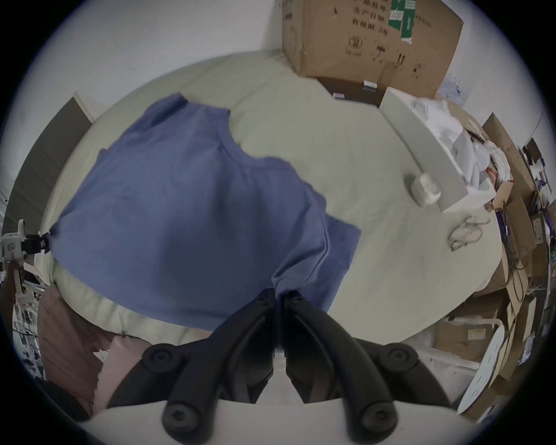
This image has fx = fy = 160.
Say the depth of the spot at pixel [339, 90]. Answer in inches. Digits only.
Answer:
12.0
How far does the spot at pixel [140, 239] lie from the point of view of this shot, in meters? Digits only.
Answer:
0.151
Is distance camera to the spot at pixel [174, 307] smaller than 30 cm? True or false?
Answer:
True
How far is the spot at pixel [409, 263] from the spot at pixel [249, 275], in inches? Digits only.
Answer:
7.0
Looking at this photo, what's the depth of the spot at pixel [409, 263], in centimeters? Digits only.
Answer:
14.6
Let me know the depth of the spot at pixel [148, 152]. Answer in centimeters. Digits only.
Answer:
20.8
